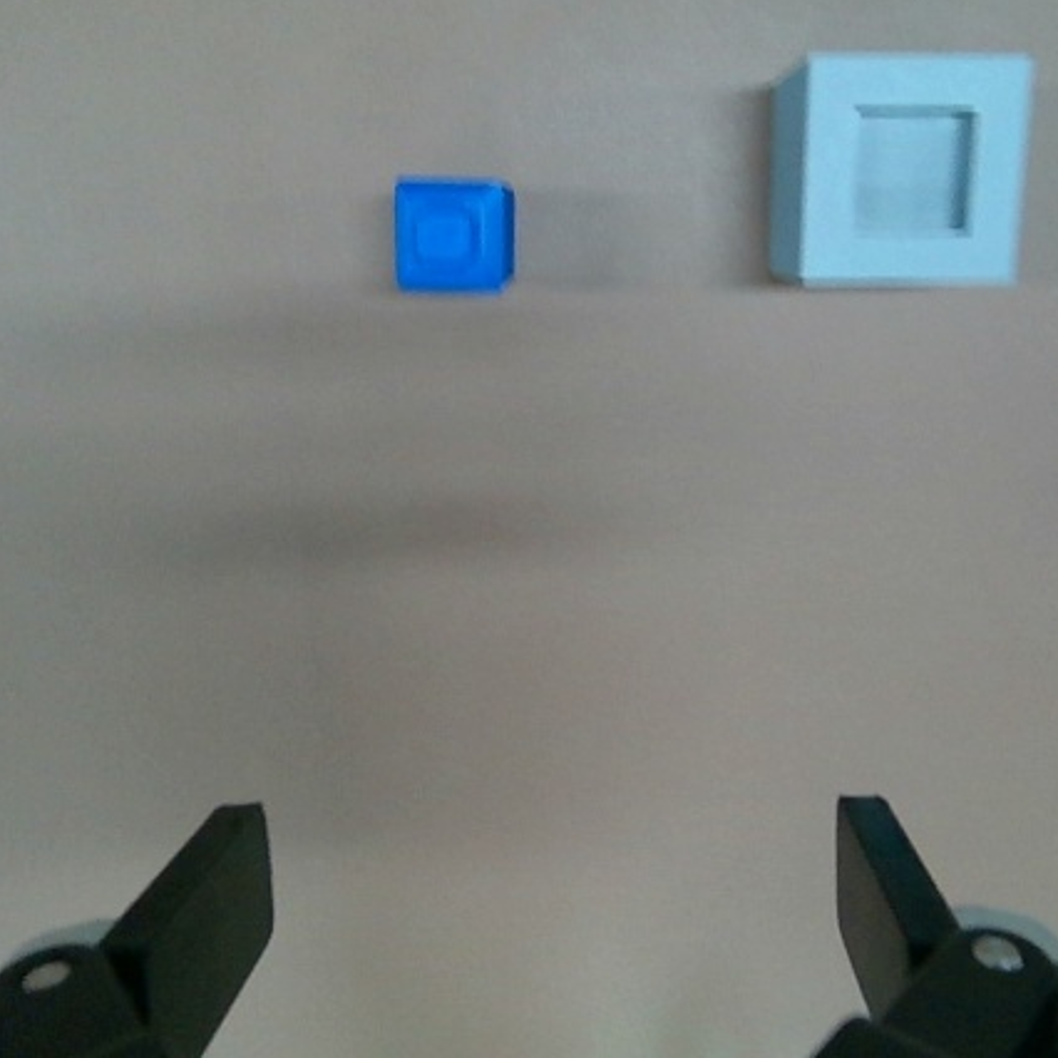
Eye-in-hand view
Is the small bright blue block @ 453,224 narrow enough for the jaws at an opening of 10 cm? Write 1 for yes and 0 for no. 1
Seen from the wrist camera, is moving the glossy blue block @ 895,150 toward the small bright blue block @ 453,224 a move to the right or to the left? left
